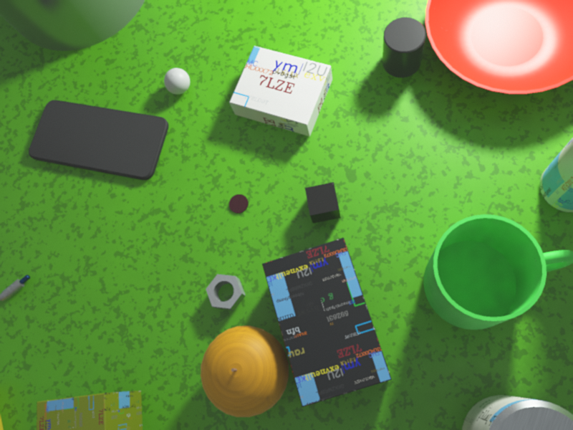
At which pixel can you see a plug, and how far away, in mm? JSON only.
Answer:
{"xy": [13, 288], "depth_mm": 575}

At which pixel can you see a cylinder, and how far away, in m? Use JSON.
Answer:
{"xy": [403, 46], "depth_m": 0.544}

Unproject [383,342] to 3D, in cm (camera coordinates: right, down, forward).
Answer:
(9.2, 12.2, 51.5)

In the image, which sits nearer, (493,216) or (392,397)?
(493,216)

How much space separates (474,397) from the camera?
49.0 cm

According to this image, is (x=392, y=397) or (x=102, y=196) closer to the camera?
(x=392, y=397)

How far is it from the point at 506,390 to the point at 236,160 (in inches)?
13.76

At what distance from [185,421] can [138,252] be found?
0.586ft

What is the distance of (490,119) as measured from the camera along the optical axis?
0.562 m

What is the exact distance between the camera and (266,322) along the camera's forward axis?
536mm

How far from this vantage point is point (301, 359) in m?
0.455

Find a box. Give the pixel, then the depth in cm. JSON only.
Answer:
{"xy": [281, 90], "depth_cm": 57.4}

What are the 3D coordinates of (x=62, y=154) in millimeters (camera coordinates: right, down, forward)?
(-254, -69, 615)

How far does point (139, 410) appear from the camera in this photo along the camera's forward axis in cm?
52.3

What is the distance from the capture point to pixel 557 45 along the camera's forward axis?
0.568 m

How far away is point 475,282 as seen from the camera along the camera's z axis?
51.4 cm

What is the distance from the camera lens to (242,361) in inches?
18.00

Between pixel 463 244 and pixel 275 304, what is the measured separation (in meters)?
0.196

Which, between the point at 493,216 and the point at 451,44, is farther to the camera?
the point at 451,44

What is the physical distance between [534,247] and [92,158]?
1.512 ft
